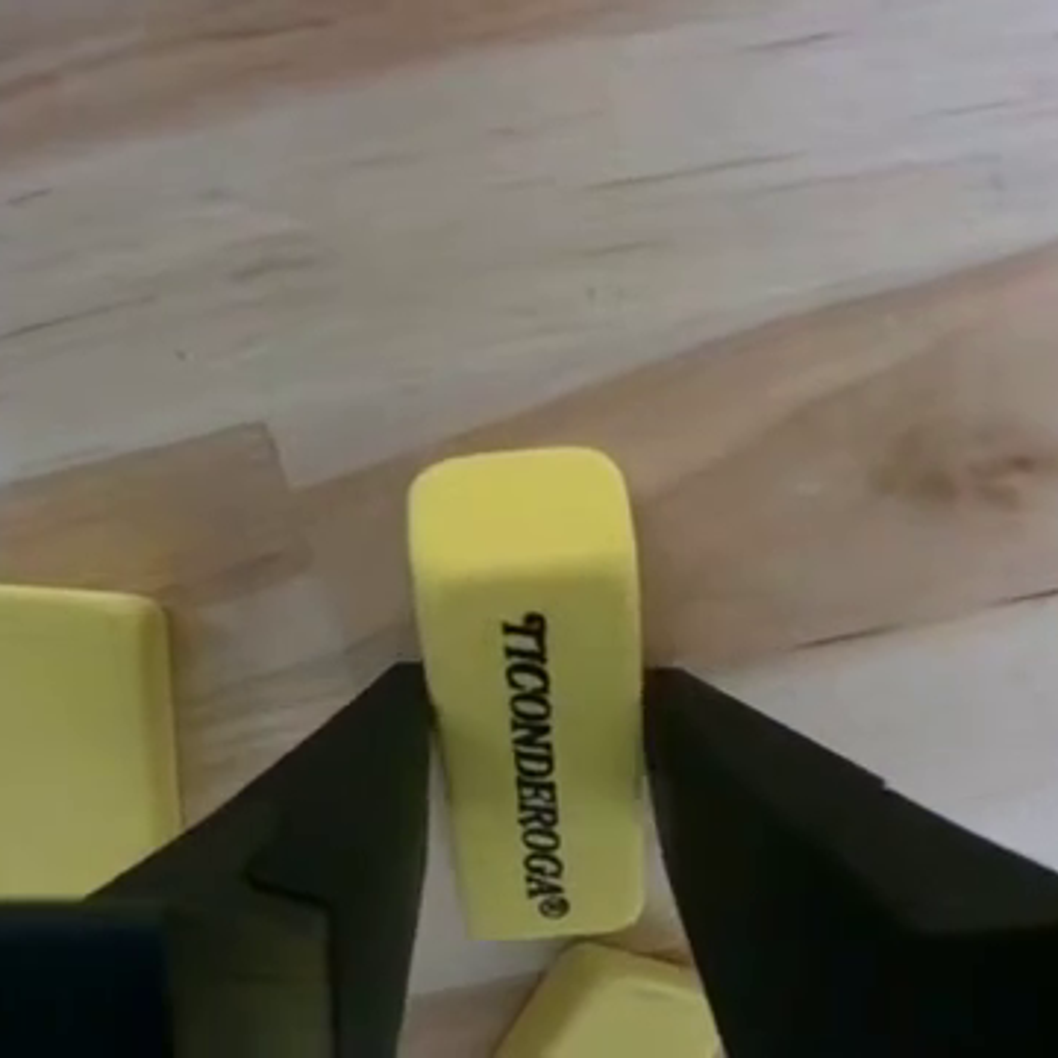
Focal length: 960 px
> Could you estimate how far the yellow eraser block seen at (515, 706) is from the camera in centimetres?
9.8 centimetres
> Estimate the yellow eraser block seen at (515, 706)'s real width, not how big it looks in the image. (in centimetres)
2.1 centimetres
